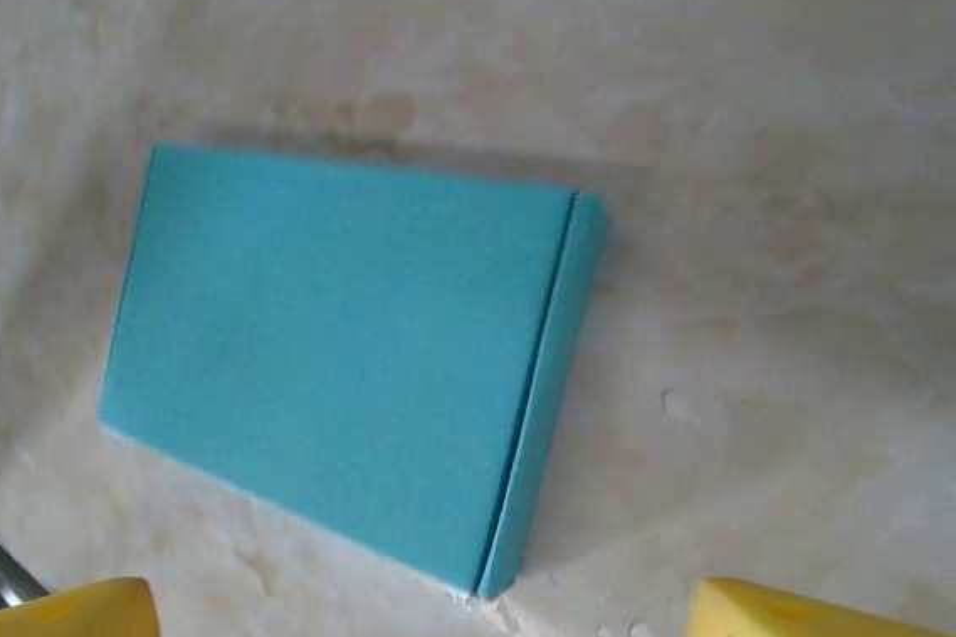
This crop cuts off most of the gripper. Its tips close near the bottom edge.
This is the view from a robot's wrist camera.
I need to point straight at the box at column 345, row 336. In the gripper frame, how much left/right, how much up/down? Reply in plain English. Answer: It's 2.6 cm to the left and 2.0 cm down in the gripper's frame.
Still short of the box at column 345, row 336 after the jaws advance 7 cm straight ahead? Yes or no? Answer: yes
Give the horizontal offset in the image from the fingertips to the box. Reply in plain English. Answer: From here, 2.6 cm to the left.
